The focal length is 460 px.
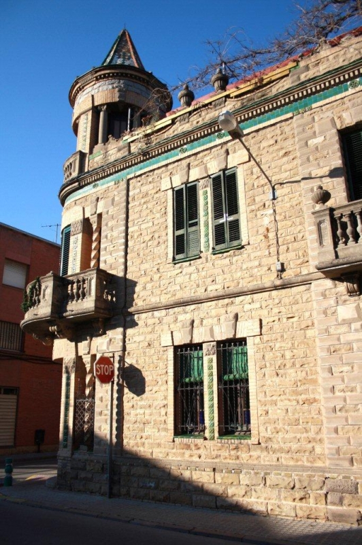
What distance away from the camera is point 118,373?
1212 centimetres

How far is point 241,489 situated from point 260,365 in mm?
2505

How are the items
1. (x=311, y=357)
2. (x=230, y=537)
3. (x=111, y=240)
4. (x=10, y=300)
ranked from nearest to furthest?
1. (x=230, y=537)
2. (x=311, y=357)
3. (x=111, y=240)
4. (x=10, y=300)

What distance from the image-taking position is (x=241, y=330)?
404 inches

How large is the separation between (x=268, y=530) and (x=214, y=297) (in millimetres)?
4858

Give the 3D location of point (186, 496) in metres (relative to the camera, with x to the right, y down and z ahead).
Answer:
(0.13, 4.90, 10.07)

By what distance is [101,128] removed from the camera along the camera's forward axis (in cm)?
1605

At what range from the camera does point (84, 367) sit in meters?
13.5

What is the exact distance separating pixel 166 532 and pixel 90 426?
5142mm

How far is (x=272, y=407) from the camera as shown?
938cm

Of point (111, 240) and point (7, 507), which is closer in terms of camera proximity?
point (7, 507)

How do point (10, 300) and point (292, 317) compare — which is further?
point (10, 300)

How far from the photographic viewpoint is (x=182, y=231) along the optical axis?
12117mm

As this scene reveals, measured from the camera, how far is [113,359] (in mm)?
12336

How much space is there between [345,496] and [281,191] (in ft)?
20.6

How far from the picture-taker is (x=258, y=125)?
11.4 m

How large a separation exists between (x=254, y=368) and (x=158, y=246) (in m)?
4.35

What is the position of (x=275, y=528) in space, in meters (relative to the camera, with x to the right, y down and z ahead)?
(1.63, 4.43, 7.97)

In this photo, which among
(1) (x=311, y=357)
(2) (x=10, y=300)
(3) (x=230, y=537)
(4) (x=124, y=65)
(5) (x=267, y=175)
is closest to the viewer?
(3) (x=230, y=537)

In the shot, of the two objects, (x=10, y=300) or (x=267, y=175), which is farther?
(x=10, y=300)

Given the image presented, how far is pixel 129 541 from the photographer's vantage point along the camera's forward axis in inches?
294

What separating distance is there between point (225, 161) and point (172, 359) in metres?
5.13

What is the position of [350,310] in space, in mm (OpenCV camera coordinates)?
(3259, 725, 8836)
